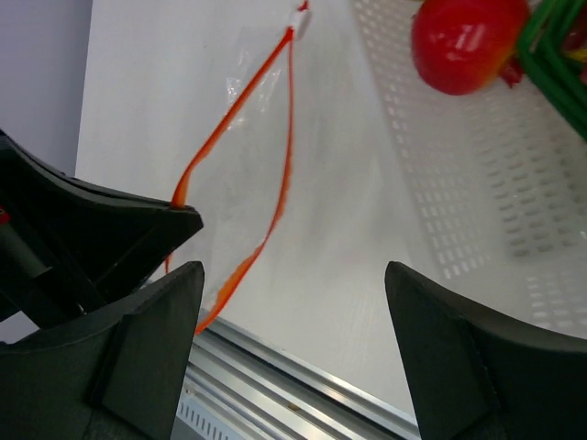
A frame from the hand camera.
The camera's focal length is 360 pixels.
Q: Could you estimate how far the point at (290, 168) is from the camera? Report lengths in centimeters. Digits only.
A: 39.8
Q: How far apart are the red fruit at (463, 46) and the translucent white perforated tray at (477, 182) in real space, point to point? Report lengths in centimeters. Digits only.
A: 10.6
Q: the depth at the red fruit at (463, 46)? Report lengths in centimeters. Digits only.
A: 23.4
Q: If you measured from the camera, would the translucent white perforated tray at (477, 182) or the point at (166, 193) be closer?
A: translucent white perforated tray at (477, 182)
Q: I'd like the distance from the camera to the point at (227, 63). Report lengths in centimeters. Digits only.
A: 44.8
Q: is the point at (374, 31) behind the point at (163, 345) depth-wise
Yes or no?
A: yes
